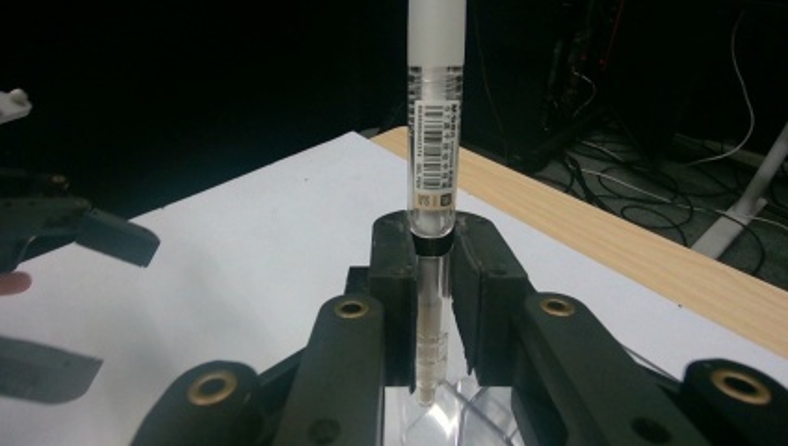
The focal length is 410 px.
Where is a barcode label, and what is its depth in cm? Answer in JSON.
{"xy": [435, 114], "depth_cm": 8.0}
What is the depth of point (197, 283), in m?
0.329
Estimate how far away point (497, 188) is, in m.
0.443
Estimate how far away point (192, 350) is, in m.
0.279
